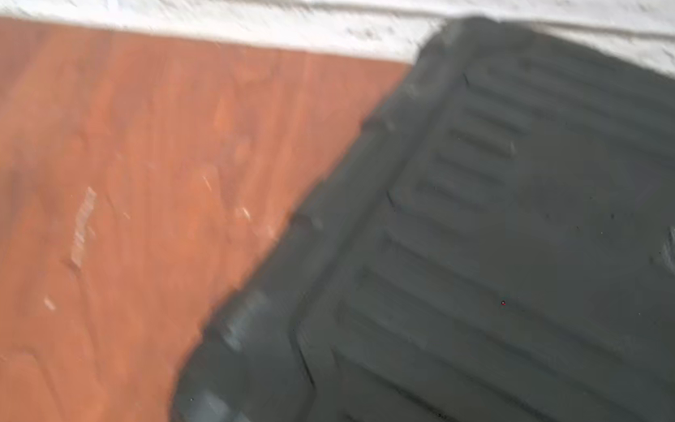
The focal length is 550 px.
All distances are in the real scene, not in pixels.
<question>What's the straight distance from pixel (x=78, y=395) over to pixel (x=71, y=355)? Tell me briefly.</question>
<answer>Roughly 2.1 cm in a straight line.</answer>
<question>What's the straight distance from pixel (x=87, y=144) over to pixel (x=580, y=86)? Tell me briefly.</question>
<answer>Roughly 29.1 cm in a straight line.</answer>
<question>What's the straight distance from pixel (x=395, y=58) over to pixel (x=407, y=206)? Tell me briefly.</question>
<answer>Roughly 23.3 cm in a straight line.</answer>
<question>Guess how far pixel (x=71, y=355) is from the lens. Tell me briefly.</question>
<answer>26.2 cm.</answer>
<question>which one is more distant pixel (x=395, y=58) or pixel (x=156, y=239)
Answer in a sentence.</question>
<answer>That would be pixel (x=395, y=58).</answer>
